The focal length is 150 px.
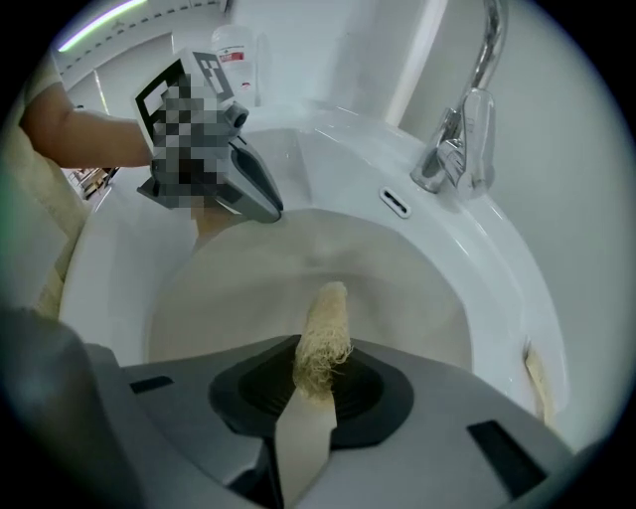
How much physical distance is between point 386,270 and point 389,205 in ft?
0.29

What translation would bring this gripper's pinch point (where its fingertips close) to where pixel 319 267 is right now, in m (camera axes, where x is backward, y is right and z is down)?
(-0.122, 0.012, -0.038)

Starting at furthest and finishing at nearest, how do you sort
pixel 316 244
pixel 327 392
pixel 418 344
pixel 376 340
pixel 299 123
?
1. pixel 299 123
2. pixel 316 244
3. pixel 376 340
4. pixel 418 344
5. pixel 327 392

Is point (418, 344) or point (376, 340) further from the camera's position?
point (376, 340)

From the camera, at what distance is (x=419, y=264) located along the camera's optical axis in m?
0.16

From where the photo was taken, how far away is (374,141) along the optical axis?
0.23m

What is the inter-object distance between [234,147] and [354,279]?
23.0cm

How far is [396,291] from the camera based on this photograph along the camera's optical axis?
0.602ft

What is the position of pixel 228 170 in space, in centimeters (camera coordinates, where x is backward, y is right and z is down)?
(-11.3, -8.0, -7.9)

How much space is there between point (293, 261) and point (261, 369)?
0.550 ft

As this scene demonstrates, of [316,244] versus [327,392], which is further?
[316,244]

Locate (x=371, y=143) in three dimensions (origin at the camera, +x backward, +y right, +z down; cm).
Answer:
(-22.5, 9.9, -20.7)

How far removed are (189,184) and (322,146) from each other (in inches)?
9.35

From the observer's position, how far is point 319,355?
2.86 inches

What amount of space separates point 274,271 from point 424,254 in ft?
0.65

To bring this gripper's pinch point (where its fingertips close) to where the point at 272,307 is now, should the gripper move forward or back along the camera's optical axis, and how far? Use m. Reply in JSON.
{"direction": "forward", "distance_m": 0.088}

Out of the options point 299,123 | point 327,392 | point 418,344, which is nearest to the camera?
point 327,392

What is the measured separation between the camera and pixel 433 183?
0.519 ft

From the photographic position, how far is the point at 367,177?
0.657 ft

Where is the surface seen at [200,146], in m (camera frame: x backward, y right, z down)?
(-0.087, -0.095, -0.091)

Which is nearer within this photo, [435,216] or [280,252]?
[435,216]

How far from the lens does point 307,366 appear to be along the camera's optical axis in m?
0.07

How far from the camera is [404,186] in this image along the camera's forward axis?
16.5 centimetres

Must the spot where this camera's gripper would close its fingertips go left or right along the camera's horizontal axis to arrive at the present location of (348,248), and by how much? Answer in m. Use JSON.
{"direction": "right", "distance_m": 0.054}

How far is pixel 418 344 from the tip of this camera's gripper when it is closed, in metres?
0.14

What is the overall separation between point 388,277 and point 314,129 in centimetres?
30.3

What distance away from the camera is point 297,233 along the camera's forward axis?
21.1 cm
